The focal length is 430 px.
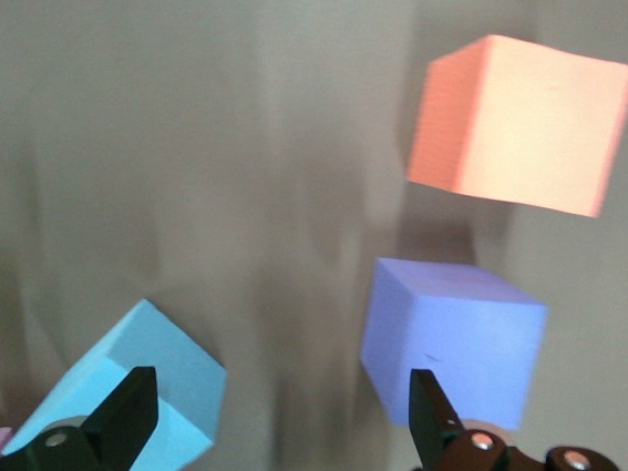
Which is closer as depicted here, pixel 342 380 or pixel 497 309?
pixel 497 309

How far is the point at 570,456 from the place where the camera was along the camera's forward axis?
97mm

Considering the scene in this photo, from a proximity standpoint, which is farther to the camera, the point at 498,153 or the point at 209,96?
the point at 209,96

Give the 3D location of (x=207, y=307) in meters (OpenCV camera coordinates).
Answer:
(-0.056, 0.038, 0.227)

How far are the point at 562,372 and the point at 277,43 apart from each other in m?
0.25

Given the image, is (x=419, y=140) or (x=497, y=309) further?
(x=419, y=140)

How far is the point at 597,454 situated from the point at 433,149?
0.13m

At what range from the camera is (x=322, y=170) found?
21.9 cm

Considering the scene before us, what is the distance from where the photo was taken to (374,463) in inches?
10.22

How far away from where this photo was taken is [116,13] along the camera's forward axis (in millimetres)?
193

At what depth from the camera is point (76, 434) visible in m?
0.11

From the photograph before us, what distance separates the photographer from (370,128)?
0.22 m

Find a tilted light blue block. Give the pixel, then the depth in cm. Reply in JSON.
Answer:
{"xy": [179, 366], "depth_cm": 19.7}

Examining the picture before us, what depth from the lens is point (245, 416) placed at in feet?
0.80

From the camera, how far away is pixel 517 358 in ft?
0.61

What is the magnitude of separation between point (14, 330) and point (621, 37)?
1.148 ft

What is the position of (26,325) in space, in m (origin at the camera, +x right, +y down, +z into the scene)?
(-0.148, 0.046, 0.218)

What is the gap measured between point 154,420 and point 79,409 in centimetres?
3.5
